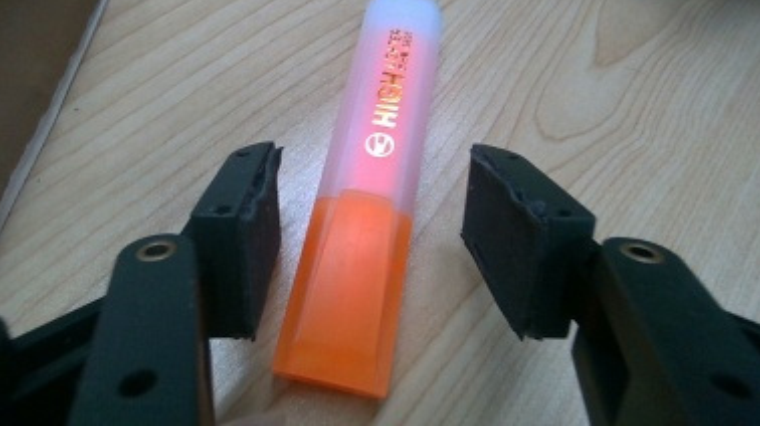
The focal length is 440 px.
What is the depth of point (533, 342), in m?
0.104
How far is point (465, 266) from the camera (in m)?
0.112
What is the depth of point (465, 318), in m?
0.105
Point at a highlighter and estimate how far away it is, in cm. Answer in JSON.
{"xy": [340, 320], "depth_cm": 8.9}
